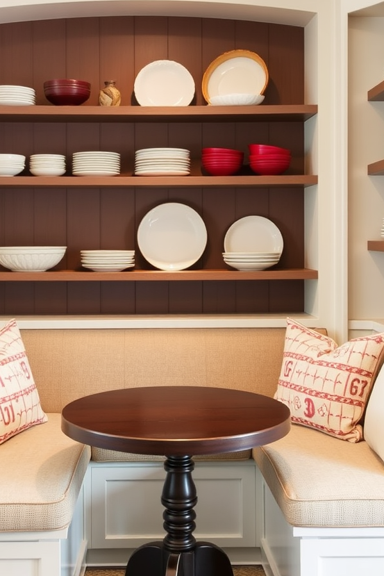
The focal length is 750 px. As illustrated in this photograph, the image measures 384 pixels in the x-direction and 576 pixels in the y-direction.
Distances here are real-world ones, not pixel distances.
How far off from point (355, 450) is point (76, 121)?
1.92m

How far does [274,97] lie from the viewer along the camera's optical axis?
3597 mm

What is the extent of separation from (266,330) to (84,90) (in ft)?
4.37

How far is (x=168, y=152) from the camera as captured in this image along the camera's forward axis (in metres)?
3.33

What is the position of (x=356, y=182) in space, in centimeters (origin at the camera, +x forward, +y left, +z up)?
(340, -73, 48)

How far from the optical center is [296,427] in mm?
2960

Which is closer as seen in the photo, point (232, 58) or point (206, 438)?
point (206, 438)

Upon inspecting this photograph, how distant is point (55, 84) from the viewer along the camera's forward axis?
3247 millimetres

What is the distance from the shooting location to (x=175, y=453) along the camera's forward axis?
216 cm

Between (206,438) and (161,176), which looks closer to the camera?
(206,438)

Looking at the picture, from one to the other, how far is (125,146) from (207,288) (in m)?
0.79

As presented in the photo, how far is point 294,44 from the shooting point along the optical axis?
142 inches

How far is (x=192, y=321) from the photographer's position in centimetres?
333

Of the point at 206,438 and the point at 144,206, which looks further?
the point at 144,206

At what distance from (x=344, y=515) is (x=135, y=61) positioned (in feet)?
7.43

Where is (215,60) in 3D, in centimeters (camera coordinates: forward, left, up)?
(351, -11, 107)

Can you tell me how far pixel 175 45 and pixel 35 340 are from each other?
154cm

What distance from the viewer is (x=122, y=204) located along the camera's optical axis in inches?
142

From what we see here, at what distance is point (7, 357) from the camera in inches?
113

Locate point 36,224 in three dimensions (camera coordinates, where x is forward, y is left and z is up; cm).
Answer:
(357, 75, 30)

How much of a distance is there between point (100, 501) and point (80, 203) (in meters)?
1.37
